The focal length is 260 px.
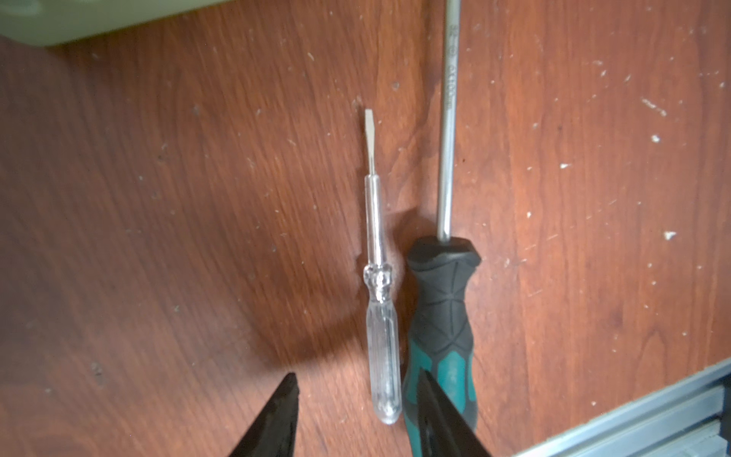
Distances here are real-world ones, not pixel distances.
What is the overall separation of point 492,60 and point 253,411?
0.588 ft

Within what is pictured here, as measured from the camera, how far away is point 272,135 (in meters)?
0.098

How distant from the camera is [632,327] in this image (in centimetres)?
15.7

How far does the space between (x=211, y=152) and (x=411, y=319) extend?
0.108 metres

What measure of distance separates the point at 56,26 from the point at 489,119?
0.510 feet

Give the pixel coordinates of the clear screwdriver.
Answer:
(382, 316)

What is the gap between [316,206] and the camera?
10.6 cm

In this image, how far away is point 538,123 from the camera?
0.118 metres

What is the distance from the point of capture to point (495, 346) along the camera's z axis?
13.9 cm

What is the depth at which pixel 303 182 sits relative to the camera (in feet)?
0.339

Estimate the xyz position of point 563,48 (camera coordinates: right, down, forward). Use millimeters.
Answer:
(90, -77, 113)

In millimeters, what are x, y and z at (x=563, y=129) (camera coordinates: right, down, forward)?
(96, -47, 121)

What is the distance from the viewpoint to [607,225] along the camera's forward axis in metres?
0.137

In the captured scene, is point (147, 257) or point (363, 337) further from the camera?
point (363, 337)

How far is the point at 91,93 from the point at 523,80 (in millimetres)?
165

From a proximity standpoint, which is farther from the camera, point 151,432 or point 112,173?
point 151,432

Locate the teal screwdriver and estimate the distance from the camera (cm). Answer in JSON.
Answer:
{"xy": [442, 316], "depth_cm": 10.4}

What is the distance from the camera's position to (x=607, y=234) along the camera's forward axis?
138 millimetres
